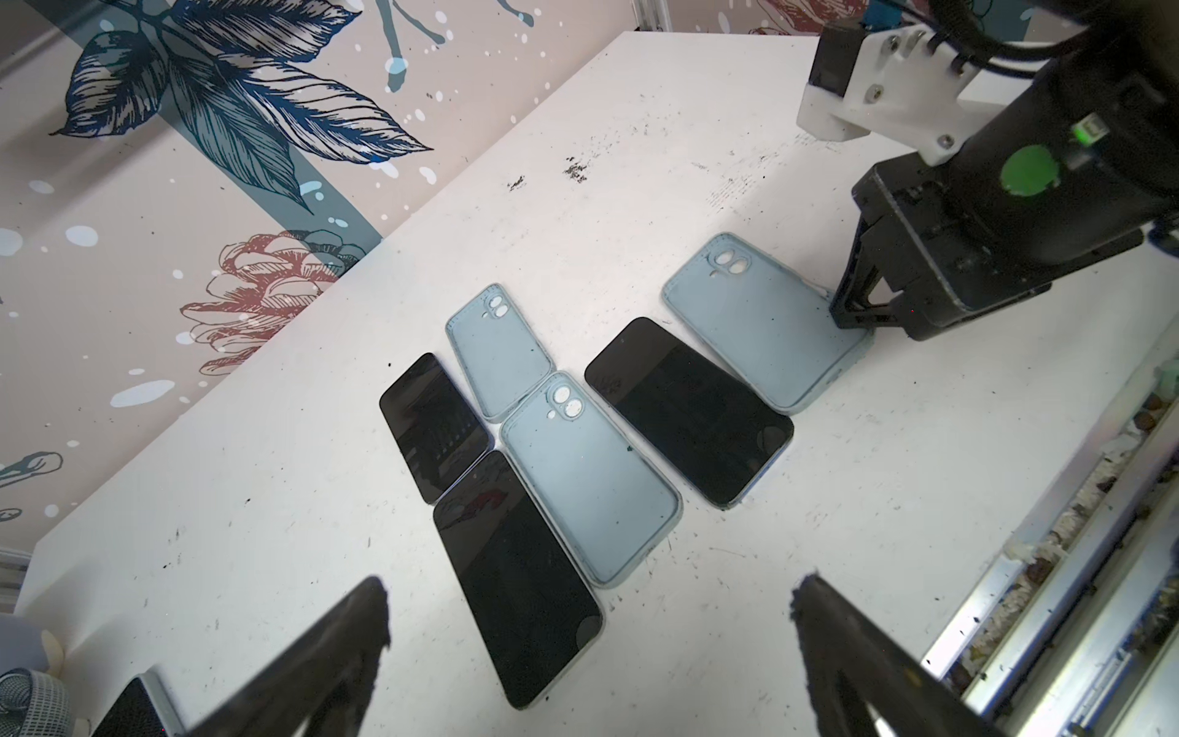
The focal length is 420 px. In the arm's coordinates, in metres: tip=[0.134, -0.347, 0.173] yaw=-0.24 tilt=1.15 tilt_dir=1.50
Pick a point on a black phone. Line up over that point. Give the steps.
Black phone: at (694, 410)
Spot straight below the gripper: (695, 655)
Offset right in the picture ≈ 0.023 m
Offset up in the picture ≈ 0.130 m
Picture right, in the arm's axes = (cos(yaw), sin(yaw)) = (cos(-0.24), sin(-0.24)) = (0.971, -0.238)
Picture up, in the arm's axes = (-sin(yaw), cos(yaw)) = (0.238, 0.971)
Move = offset right · picture right + offset up · picture up = 0.023 · (0.971, -0.238) + 0.130 · (0.238, 0.971) = (0.053, 0.121) m
Goal = tip + move = (0.134, -0.347) + (0.053, 0.121) = (0.187, -0.226) m
Distance to move = √(0.053² + 0.121²) = 0.132 m
Lined up before the move (within 0.02 m)? 0.132 ≥ 0.02, so no
